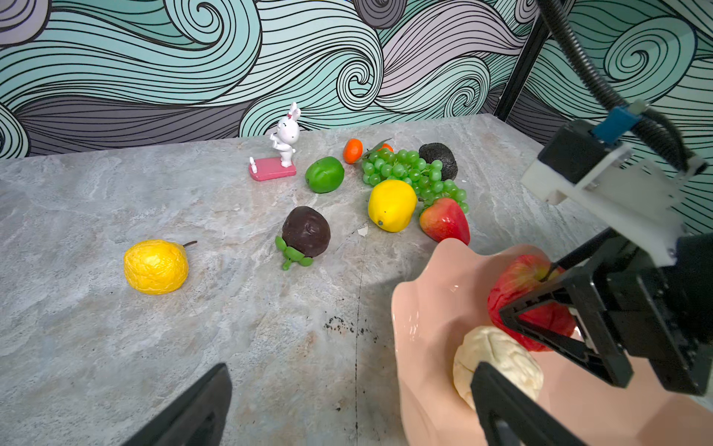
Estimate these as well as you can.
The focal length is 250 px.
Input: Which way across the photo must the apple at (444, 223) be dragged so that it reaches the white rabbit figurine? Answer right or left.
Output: left
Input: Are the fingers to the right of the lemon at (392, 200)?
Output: no
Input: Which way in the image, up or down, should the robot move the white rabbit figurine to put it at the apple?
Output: down
